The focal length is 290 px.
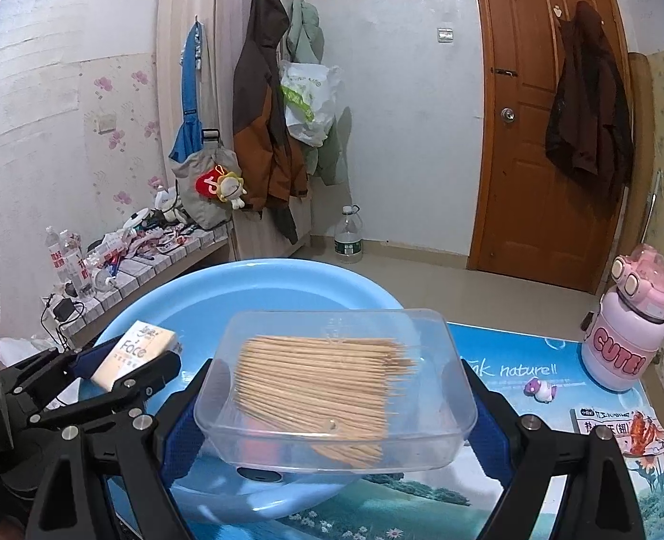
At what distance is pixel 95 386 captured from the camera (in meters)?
0.136

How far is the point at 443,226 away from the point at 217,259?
118.0cm

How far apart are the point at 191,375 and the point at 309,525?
18.7 cm

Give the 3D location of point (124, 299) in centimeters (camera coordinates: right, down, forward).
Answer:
(-63.3, 8.4, 72.2)

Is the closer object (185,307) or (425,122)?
(185,307)

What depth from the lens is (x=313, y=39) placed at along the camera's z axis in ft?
3.837

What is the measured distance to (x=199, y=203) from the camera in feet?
3.235

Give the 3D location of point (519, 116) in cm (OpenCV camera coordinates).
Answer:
(92.0, -76.9, 106.9)

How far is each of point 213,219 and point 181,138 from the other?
358 mm

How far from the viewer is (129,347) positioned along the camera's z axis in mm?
157

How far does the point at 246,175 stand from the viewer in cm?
102.9

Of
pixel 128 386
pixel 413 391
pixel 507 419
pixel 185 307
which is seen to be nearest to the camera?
pixel 507 419

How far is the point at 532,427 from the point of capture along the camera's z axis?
60 mm

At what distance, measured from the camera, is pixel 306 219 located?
1743 mm

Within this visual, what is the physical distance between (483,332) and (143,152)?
1420 millimetres

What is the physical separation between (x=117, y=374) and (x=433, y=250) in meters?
1.635

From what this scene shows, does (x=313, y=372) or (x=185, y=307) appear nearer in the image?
(x=313, y=372)

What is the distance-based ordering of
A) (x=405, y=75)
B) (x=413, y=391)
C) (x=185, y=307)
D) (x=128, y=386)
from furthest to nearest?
(x=405, y=75), (x=185, y=307), (x=128, y=386), (x=413, y=391)

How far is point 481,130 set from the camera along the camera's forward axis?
1.201m

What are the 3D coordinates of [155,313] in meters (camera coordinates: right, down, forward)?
(-0.171, 0.040, 0.241)

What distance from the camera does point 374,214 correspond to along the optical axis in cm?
166.1

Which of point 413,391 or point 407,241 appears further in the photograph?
point 407,241

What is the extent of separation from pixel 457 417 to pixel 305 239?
5.837 ft
